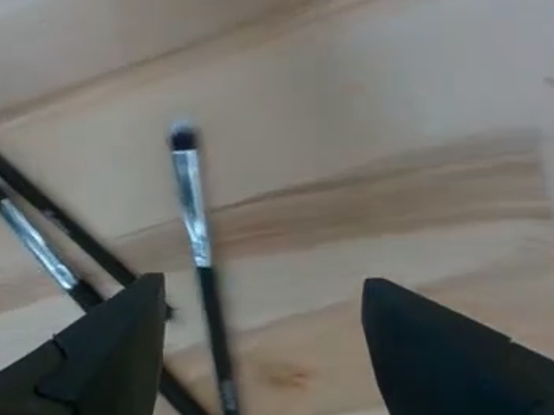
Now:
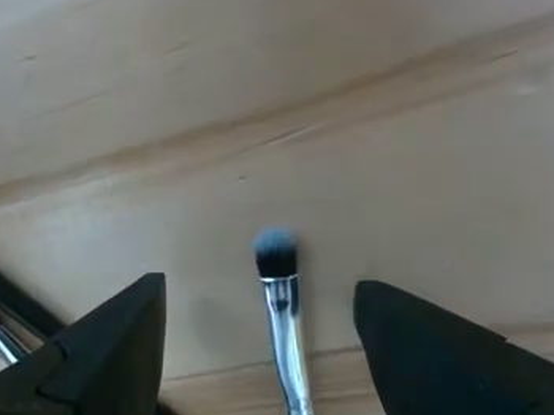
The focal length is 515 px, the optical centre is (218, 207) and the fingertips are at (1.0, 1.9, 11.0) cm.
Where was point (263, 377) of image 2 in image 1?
[178, 228]
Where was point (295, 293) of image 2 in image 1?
[195, 165]
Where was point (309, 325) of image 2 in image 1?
[207, 187]
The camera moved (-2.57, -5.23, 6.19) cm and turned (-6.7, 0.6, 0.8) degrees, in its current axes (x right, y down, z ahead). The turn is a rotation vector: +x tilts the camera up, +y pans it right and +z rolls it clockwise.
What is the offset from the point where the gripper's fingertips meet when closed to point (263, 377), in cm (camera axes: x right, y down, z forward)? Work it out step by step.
Match in image 1: (178, 228)
Lens distortion: small
With the camera's turn undone = (178, 228) rotated by (6.7, -0.6, -0.8) degrees = (172, 168)
Shift in y = 168 - 377 = -209 px
Pixels from centre = 168 - 207 = -39 px
Depth = (focal length * move down - pixels from centre * move ahead) / shift = (515 * (-5.23) - (-39) * 6.19) / (-209) = (-2693.45 - (-241.41)) / (-209) = -2452.04 / (-209) = 11.7 cm
Right of the camera = (x - centre x) * depth / focal length = (263 - 218) * 11.7 / 515 = 1.0 cm
Down from the camera = (y - centre y) * depth / focal length = (377 - 207) * 11.7 / 515 = 3.9 cm
Offset = (right, down, depth) - fingertips = (1.0, 3.9, 11.7) - (1.0, 1.9, 11.0) = (0.0, 2.0, 0.7) cm
Would the fingertips close on that exact spot? no
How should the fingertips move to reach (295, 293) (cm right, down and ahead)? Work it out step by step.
Match in image 1: (195, 165)
Lens distortion: small
With the camera's turn undone = (195, 165) rotated by (6.7, -0.6, -0.8) degrees = (188, 104)
Shift in y = 104 - 293 = -189 px
Pixels from centre = 104 - 207 = -103 px
Depth = (focal length * move down - pixels from centre * move ahead) / shift = (515 * (-5.23) - (-103) * 6.19) / (-189) = (-2693.45 - (-637.57)) / (-189) = -2055.88 / (-189) = 10.9 cm
Right of the camera = (x - centre x) * depth / focal length = (295 - 218) * 10.9 / 515 = 1.6 cm
Down from the camera = (y - centre y) * depth / focal length = (293 - 207) * 10.9 / 515 = 1.8 cm
Offset = (right, down, depth) - fingertips = (1.6, 1.8, 10.9) - (1.0, 1.9, 11.0) = (0.6, -0.1, -0.1) cm
Would the fingertips close on that exact spot? yes
